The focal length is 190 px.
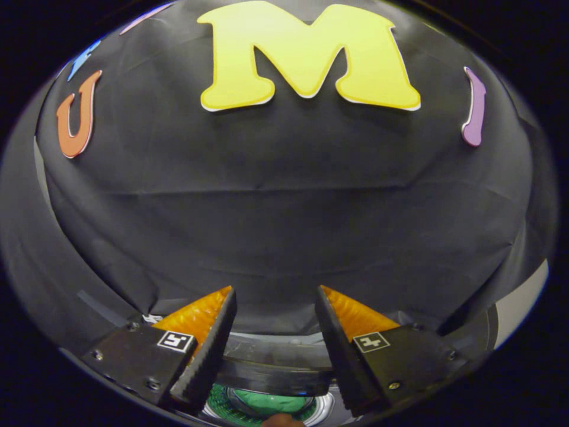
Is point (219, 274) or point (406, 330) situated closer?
point (406, 330)

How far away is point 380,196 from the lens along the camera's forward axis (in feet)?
1.205

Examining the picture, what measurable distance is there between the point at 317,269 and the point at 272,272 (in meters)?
0.135

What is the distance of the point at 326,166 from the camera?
1.074 ft

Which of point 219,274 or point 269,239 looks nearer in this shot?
point 269,239

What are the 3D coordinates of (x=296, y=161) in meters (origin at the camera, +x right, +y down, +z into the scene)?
(0.020, -0.104, 0.323)

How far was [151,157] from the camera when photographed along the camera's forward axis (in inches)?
12.34

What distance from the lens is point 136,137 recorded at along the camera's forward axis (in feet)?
0.924

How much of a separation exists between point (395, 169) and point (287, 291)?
0.561 meters

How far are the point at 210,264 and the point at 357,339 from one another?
56.0cm

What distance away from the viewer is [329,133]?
287mm

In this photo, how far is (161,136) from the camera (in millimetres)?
287

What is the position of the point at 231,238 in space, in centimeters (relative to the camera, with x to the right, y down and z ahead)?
(-13.2, 7.2, 46.0)

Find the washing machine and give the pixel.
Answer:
(274,370)

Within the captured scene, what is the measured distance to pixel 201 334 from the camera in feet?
0.239

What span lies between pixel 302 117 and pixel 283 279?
0.522 meters

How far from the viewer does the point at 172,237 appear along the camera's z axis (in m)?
0.470

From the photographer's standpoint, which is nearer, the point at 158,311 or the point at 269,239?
the point at 269,239
